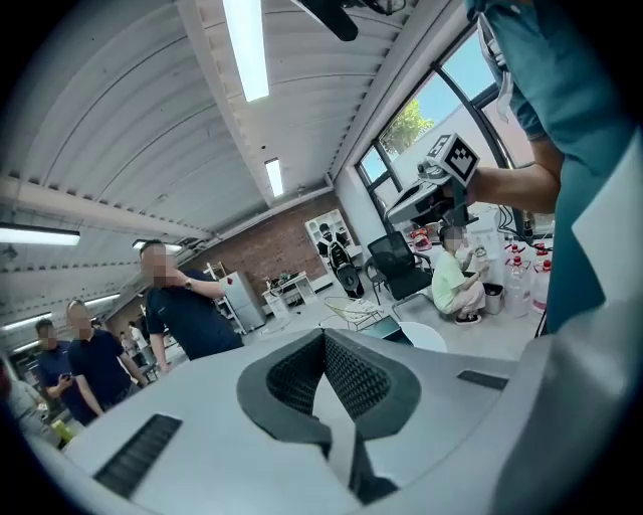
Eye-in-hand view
- Please give distance of the spot at pixel x=294, y=187 from the table seen at x=431, y=335. Roughly is fine.
- ~4.6 metres
- How far from the camera would you say the spot at pixel x=418, y=207 is? Roughly is fine.
- ~0.2 metres
- Please identify which of the spot at pixel x=238, y=174 and the table seen at x=431, y=335 is nearest the camera.
- the table seen at x=431, y=335
- Can you tell if the spot at pixel x=294, y=187 is closer to the camera than the spot at pixel x=316, y=138? Return a boolean.
- false
- What is the depth value of the spot at pixel x=219, y=224? Roughly is fine.
- ~4.0 metres
- Compute the depth of the spot at pixel x=359, y=249 in camera coordinates. Roughly is fine.
- ~4.8 metres
